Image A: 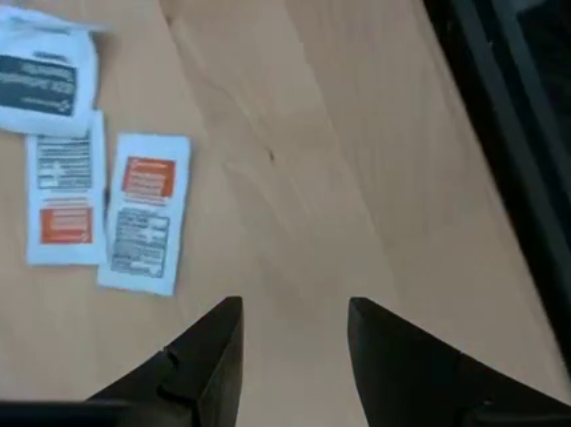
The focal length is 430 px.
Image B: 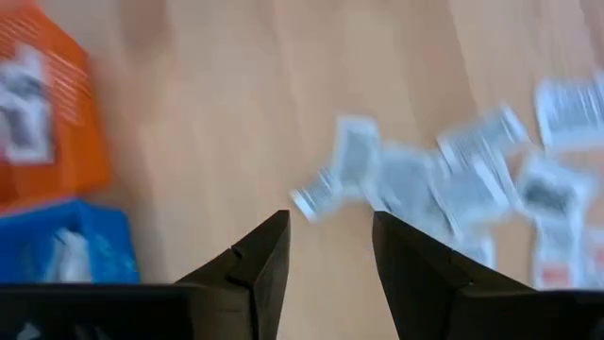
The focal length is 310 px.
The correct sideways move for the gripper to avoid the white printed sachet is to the left.
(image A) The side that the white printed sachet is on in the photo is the left.
